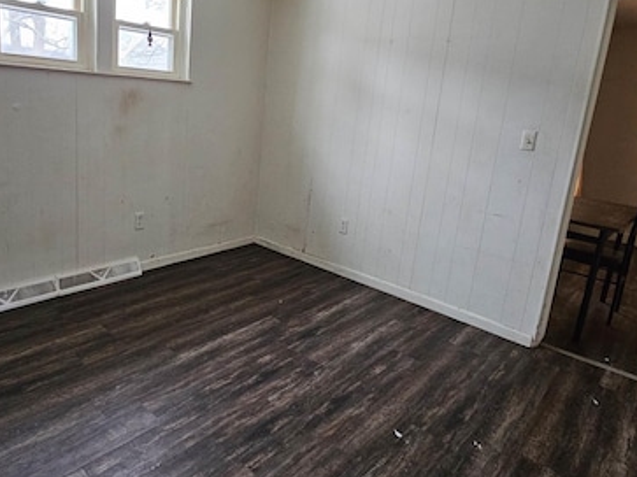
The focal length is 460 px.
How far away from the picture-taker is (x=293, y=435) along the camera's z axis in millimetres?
2125

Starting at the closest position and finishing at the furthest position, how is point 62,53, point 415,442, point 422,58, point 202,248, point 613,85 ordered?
1. point 415,442
2. point 62,53
3. point 422,58
4. point 202,248
5. point 613,85

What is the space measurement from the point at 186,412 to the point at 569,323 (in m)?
2.76

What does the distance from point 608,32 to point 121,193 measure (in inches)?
128

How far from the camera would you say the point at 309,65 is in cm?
390

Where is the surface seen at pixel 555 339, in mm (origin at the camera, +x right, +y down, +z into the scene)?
(1516, 634, 3339)

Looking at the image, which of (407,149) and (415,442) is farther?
(407,149)

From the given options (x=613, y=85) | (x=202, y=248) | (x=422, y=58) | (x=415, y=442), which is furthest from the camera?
(x=613, y=85)

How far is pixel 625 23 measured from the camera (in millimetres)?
5231

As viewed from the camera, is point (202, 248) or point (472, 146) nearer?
point (472, 146)

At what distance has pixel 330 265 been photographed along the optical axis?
4.09m

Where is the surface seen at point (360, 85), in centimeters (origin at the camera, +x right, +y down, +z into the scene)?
(32, -125, 365)

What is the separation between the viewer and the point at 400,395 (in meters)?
2.53

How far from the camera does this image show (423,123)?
11.1 feet

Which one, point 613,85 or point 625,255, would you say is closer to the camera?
point 625,255

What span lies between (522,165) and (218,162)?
2355 mm

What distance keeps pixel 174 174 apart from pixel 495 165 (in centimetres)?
237

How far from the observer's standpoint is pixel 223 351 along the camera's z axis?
267cm

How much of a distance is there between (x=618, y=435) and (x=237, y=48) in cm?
358

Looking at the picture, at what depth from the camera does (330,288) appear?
3.74m

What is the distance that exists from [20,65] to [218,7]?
1698 mm

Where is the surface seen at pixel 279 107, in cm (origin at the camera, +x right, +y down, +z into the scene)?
(-38, -123, 417)

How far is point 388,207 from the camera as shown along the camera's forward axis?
368 cm
